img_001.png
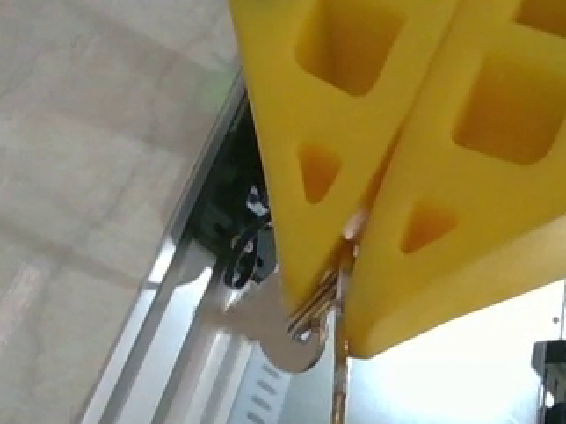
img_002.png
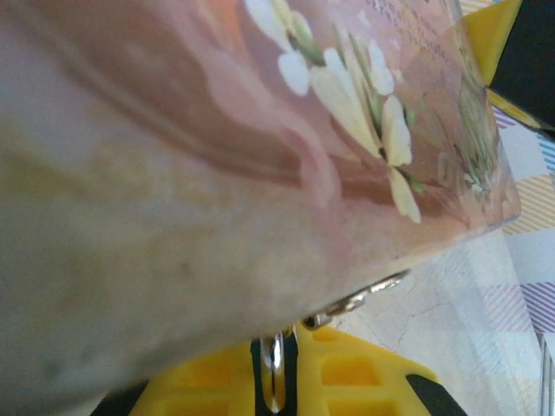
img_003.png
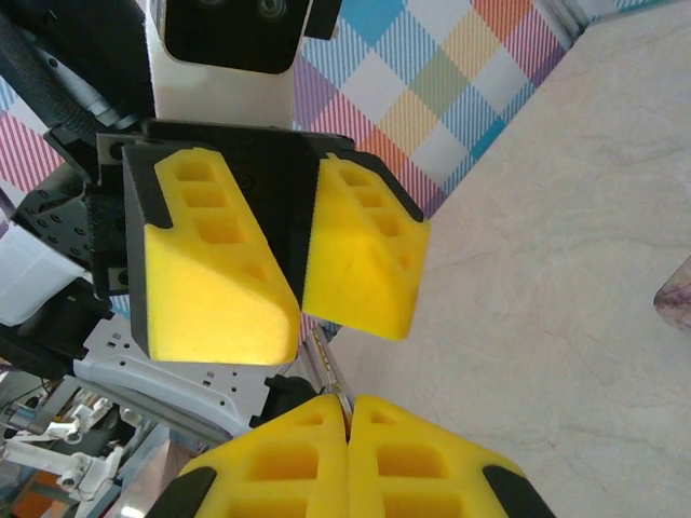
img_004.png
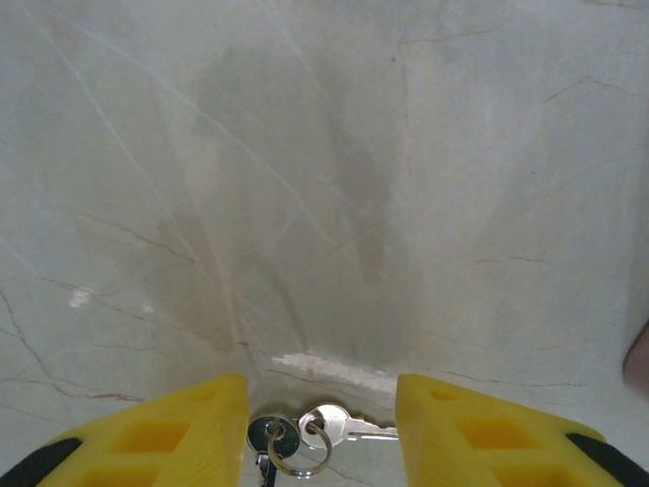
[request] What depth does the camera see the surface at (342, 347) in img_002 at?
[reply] Close to 7.2 cm.
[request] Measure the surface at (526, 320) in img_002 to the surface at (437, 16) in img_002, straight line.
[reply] Straight line: 55.7 cm.
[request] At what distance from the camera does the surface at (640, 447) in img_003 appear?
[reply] Looks like 30.9 cm.
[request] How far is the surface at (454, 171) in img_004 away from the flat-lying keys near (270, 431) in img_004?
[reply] 7.9 cm
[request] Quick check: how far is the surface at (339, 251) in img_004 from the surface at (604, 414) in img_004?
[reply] I'd say 9.6 cm.
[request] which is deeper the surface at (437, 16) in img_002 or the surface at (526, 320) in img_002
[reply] That would be the surface at (526, 320) in img_002.
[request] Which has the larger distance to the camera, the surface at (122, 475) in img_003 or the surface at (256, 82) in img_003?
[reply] The surface at (122, 475) in img_003, it's more distant.
